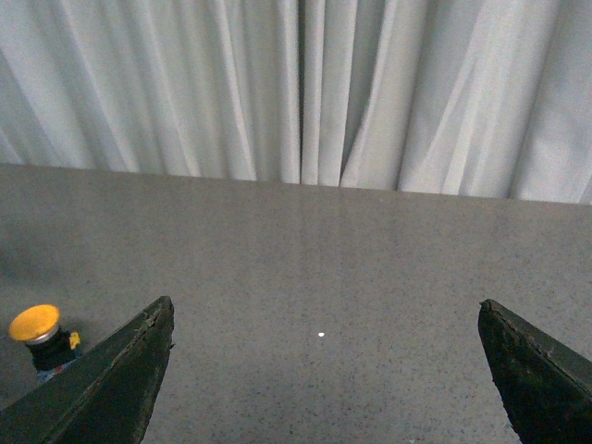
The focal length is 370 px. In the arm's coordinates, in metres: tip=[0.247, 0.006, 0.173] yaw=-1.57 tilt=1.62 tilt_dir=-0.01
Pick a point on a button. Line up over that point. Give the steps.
Button: pixel (37, 325)
Going straight down, the gripper lands: below the image
Error right in the image ≈ -0.236 m
Error up in the image ≈ 0.164 m
Image right, in the arm's axes = (cos(yaw), sin(yaw)) = (cos(-1.57), sin(-1.57)) = (0.001, -1.000)
Image up, in the arm's axes = (-sin(yaw), cos(yaw)) = (1.000, 0.001)
Move = error right × image right + error up × image up = -0.236 × (0.001, -1.000) + 0.164 × (1.000, 0.001) = (0.164, 0.236) m
Target = tip + move = (0.247, 0.006) + (0.164, 0.236) = (0.411, 0.242) m
Length of the move = √(0.164² + 0.236²) = 0.287 m
Lined up before moving (within 0.02 m)? 0.287 ≥ 0.02, so no
